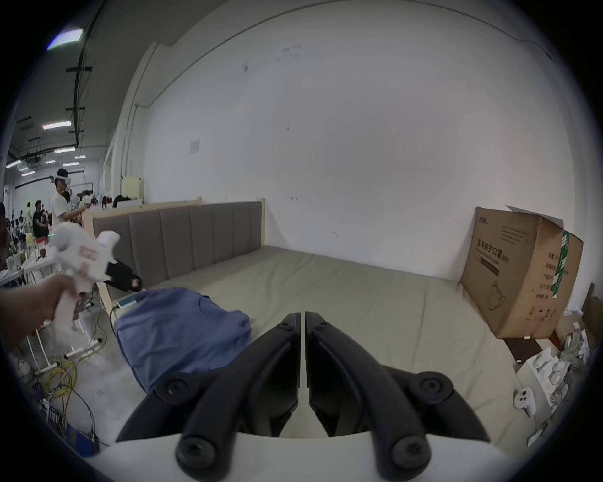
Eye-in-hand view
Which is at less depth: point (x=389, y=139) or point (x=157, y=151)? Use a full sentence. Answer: Comparing how far point (x=389, y=139) and point (x=157, y=151) are from the camera, the nearer is point (x=389, y=139).
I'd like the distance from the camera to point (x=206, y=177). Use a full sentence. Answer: In camera coordinates, point (x=206, y=177) has a depth of 1.65 metres.
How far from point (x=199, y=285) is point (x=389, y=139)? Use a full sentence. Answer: Point (x=389, y=139) and point (x=199, y=285) are 1.32 metres apart.
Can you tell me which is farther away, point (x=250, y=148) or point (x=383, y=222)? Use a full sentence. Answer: Between point (x=383, y=222) and point (x=250, y=148), the one that lies farther from the camera is point (x=250, y=148).
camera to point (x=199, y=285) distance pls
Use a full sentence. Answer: The picture puts point (x=199, y=285) at a depth of 0.71 metres.
